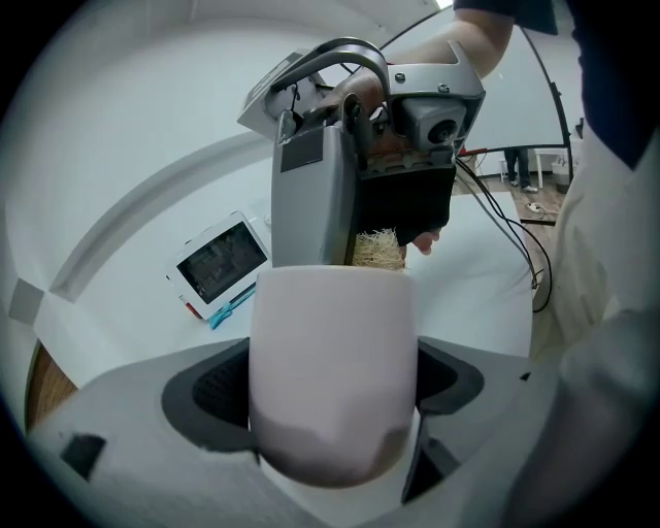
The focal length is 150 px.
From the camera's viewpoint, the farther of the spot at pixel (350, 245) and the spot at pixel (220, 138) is the spot at pixel (220, 138).
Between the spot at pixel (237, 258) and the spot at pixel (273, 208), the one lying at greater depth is the spot at pixel (237, 258).
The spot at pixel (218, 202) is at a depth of 777 mm.
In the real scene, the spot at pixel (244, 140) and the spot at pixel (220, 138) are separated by 174 mm, point to point.
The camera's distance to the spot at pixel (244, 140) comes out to 759 mm.
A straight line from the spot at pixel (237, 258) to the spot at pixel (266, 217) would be 171 mm long.
